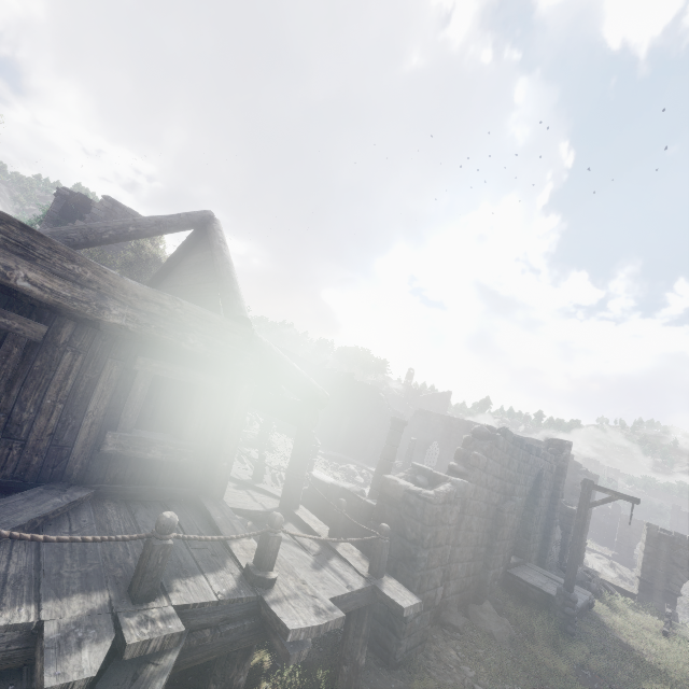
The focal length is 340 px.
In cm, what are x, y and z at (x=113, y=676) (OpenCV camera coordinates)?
(-188, 270, 280)

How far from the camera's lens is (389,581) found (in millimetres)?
5621

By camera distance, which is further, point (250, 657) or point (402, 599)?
point (402, 599)

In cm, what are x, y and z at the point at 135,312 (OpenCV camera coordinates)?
(-302, -46, 497)

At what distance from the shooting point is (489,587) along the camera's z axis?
10828mm

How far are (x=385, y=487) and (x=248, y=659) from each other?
4357mm

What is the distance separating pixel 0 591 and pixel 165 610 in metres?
1.28

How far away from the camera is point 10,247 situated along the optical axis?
409cm

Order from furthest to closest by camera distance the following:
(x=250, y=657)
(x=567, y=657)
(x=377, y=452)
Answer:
(x=377, y=452) > (x=567, y=657) > (x=250, y=657)

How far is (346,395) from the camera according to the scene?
3500 centimetres

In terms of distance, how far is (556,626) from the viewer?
9836mm

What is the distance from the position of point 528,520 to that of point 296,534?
48.3 feet

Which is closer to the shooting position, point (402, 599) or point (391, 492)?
point (402, 599)

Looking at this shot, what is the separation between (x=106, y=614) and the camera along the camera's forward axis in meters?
2.94

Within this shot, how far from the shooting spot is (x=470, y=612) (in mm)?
9703

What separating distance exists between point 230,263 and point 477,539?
10.3 meters

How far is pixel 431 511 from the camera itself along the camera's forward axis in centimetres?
710

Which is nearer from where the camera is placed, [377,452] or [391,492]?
[391,492]

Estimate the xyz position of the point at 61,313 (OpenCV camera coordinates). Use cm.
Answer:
(-365, -40, 445)

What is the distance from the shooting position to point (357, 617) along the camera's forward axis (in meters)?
5.41

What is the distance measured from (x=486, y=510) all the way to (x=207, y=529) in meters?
8.58

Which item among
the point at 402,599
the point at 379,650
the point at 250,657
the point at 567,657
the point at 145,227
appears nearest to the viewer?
the point at 250,657

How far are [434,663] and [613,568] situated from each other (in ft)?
175
